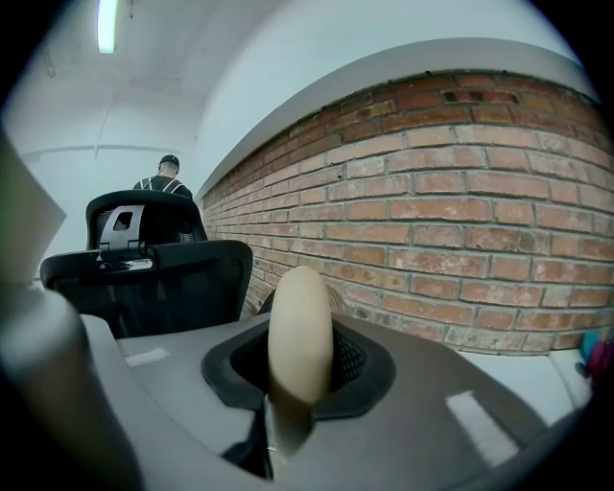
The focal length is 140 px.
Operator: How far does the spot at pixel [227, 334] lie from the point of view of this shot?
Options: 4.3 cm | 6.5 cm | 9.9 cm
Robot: 6.5 cm
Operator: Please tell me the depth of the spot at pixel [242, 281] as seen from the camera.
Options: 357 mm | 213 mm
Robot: 357 mm
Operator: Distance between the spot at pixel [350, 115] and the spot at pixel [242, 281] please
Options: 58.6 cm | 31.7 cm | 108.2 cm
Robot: 58.6 cm
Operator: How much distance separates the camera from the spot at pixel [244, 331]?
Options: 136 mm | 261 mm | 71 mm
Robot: 71 mm
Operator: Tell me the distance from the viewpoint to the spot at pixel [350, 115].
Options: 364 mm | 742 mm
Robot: 364 mm
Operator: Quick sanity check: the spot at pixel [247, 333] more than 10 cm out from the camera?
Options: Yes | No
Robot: No
